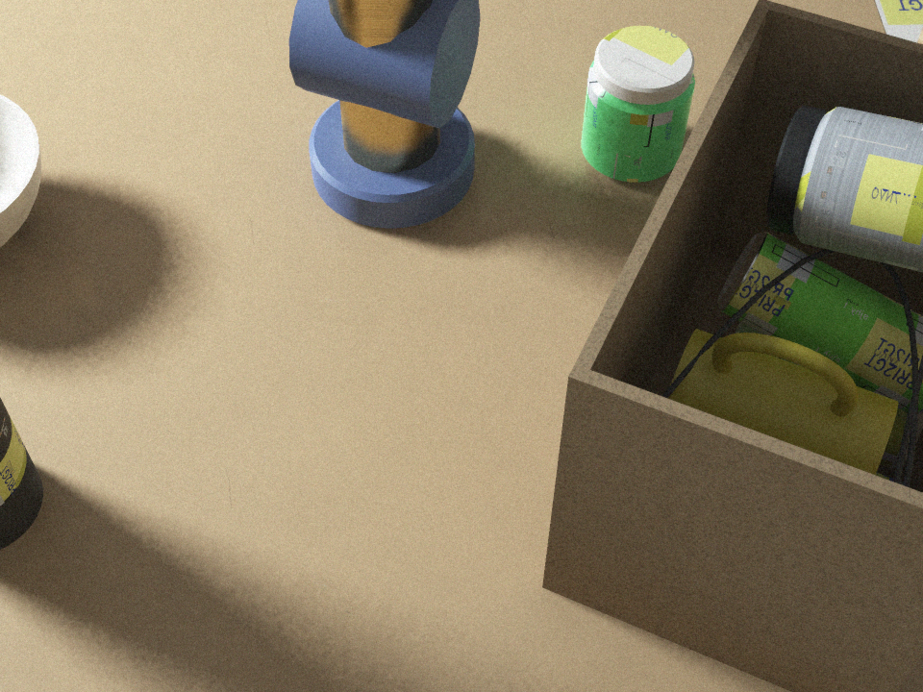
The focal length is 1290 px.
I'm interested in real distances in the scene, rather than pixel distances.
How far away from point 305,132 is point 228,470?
306 millimetres

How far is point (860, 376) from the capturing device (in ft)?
2.42

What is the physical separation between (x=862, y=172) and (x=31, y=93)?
663mm

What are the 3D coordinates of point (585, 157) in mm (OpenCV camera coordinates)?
(94, -143, 977)

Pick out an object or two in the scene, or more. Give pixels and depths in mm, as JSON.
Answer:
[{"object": "jar", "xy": [637, 103], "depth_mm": 904}]

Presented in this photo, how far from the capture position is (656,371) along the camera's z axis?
2.831 feet

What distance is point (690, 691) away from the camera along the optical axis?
0.73 meters

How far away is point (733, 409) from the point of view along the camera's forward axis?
67.9cm

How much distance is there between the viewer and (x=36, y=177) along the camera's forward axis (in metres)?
0.89

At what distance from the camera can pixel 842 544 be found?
1.972ft

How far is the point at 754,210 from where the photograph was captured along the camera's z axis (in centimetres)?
87.5

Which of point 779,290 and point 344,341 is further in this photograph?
point 344,341

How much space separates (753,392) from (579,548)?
0.13 metres

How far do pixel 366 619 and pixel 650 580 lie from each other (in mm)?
171

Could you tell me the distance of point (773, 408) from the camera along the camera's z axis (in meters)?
0.68

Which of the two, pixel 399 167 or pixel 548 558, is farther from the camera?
pixel 399 167

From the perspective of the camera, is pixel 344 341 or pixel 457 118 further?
pixel 457 118

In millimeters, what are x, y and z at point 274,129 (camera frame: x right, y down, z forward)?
(-146, -169, 1002)
